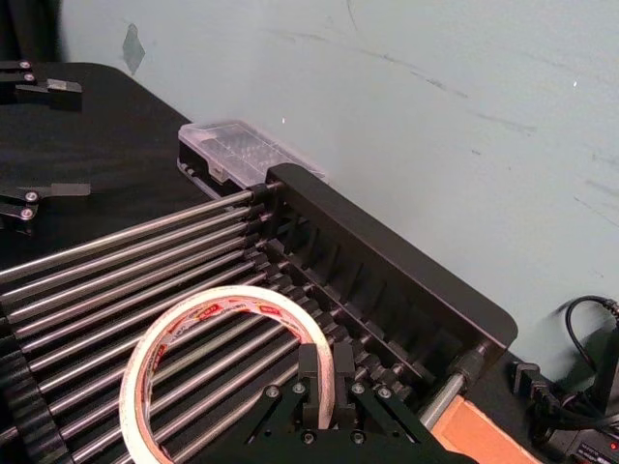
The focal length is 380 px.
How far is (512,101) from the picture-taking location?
271mm

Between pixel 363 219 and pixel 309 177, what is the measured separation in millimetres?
65

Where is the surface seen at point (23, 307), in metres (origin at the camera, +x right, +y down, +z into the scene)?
(-0.164, 0.040, 0.215)

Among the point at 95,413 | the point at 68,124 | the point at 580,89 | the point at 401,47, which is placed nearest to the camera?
the point at 95,413

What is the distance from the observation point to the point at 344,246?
28.2 cm

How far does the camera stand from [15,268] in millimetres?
199

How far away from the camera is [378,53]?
0.331m

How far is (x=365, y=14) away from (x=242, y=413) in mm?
328

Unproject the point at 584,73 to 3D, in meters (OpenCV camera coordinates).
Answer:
(0.172, -0.103, 0.238)

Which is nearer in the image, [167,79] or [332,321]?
[332,321]

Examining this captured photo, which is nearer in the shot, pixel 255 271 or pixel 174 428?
pixel 174 428

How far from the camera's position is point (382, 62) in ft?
1.088

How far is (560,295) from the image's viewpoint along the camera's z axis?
0.948 feet

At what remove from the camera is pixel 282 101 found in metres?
0.430

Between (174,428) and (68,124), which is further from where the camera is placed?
(68,124)

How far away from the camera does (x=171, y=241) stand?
0.267m

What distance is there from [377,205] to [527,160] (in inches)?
5.65

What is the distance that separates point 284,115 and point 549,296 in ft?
1.045

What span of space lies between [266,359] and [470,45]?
0.270m

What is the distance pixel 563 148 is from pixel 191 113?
0.481 meters

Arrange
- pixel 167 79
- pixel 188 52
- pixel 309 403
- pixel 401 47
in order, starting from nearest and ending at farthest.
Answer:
pixel 309 403
pixel 401 47
pixel 188 52
pixel 167 79

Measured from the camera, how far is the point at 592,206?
0.840 ft

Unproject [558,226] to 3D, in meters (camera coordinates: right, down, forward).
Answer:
(0.179, -0.008, 0.275)
